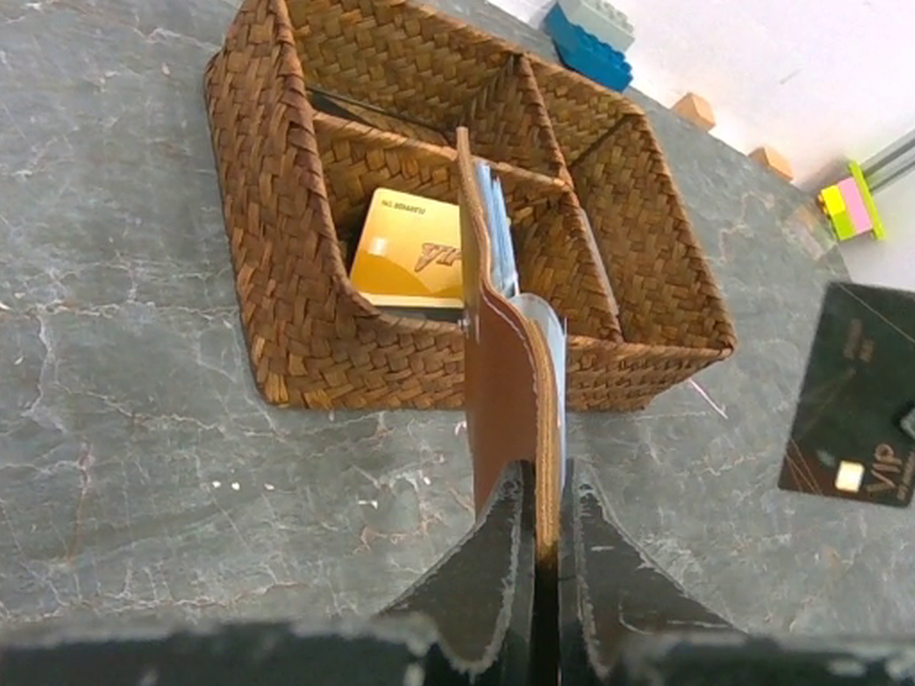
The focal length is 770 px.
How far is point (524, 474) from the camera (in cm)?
13.2
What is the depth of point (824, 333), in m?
0.283
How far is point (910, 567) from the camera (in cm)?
66.7
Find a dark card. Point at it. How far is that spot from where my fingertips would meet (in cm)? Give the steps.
Where the fingertips would meet: at (551, 480), depth: about 14.9 cm
Dark card: at (887, 338), depth: about 28.2 cm
Ahead = object depth - fingertip depth = 28.2 - 14.9 = 13.3 cm
Right of the fingertips: about 12.1 cm
Down from the fingertips: about -3.5 cm
Straight-line distance = sqrt(ahead^2 + right^2 + down^2) = sqrt(13.3^2 + 12.1^2 + (-3.5)^2) = 18.3 cm
